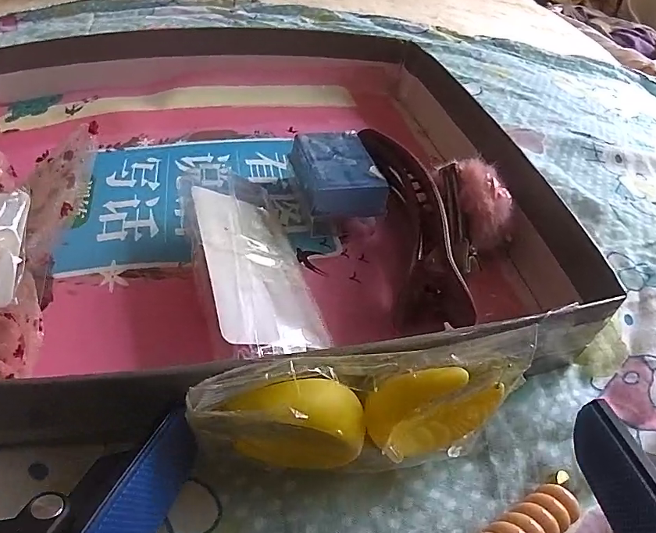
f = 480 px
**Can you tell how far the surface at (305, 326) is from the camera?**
Somewhere near 14.8 centimetres.

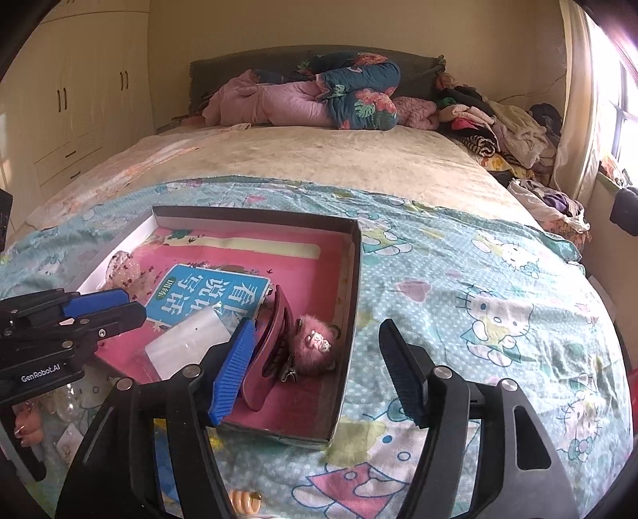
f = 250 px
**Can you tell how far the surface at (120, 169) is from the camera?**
Somewhere near 68.0 centimetres.

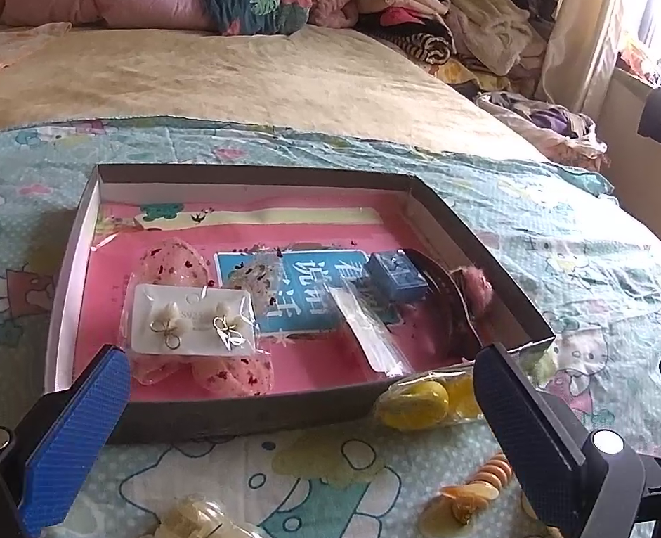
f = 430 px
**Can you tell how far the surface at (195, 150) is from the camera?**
Somewhere near 44.1 centimetres.

